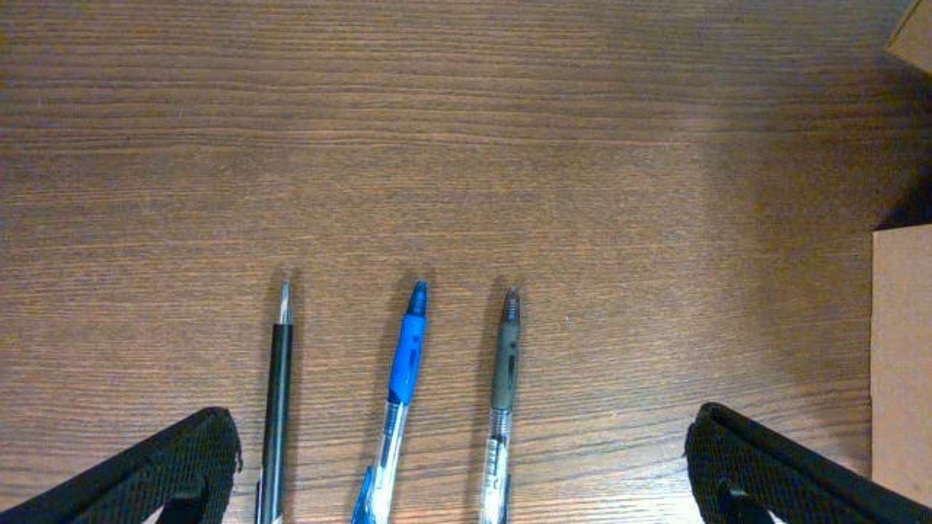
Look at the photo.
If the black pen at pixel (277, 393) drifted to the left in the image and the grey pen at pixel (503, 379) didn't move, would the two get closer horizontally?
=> No
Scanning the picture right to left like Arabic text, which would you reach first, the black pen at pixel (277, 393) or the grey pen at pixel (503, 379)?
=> The grey pen
